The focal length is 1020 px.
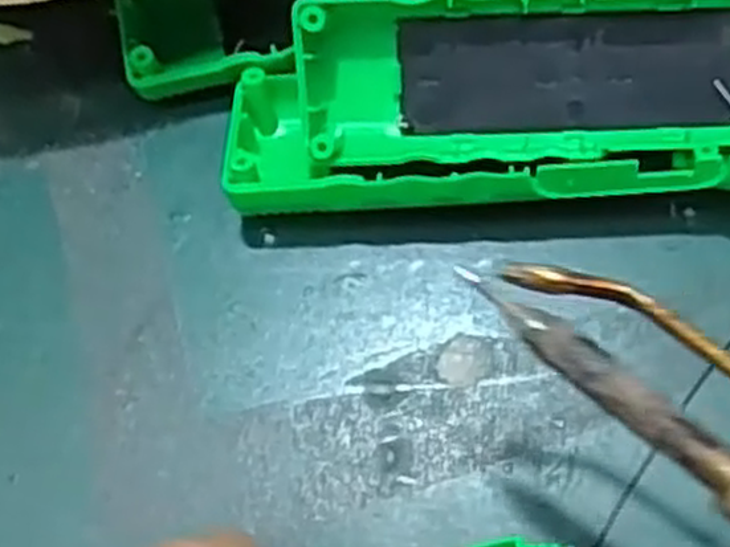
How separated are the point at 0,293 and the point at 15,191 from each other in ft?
0.097

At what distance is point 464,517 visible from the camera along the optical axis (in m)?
0.258

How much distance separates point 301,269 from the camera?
28.6cm

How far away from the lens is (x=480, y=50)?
0.899 feet

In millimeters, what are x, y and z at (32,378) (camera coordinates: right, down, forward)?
(-87, 28, 282)

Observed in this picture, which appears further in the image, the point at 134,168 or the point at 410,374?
the point at 134,168

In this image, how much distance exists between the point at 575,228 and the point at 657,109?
0.039 meters

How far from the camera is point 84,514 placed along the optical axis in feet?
0.878

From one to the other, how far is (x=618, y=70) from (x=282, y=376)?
4.78 inches

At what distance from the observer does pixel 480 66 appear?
10.82 inches

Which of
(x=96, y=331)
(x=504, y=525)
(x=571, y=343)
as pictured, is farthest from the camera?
(x=96, y=331)

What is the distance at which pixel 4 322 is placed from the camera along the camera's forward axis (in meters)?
0.288

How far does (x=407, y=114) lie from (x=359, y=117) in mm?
14

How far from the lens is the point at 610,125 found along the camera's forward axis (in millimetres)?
275

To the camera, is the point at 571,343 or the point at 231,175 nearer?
the point at 571,343

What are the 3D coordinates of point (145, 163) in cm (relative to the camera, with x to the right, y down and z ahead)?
(-6.1, -3.1, 30.0)

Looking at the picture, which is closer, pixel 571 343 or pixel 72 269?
pixel 571 343

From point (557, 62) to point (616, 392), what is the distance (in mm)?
126

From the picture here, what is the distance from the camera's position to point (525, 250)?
28.3 centimetres

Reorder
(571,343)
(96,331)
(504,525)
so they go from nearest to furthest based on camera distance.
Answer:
(571,343), (504,525), (96,331)

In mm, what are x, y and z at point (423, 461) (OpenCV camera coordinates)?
(15, 49, 264)

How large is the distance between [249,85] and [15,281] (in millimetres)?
83

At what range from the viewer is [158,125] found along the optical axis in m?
0.303
